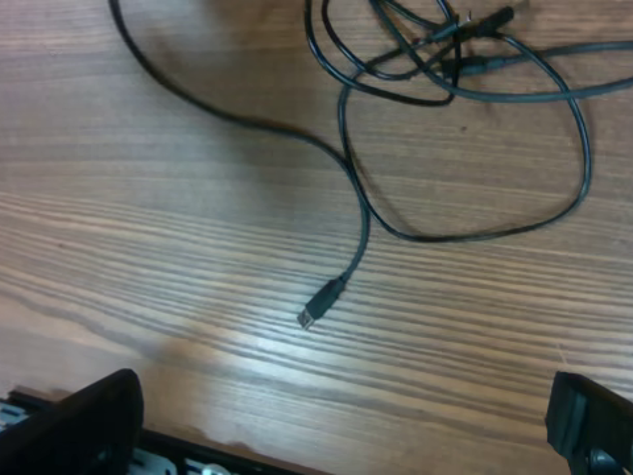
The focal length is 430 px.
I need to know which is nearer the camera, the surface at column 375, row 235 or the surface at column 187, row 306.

The surface at column 375, row 235.

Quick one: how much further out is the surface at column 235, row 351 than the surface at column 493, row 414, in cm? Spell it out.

Seven centimetres.

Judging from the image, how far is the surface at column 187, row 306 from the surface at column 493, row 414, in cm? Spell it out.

Twenty-six centimetres.

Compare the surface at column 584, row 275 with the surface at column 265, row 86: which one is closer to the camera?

The surface at column 584, row 275.

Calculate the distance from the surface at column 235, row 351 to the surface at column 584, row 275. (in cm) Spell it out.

Twenty-seven centimetres.

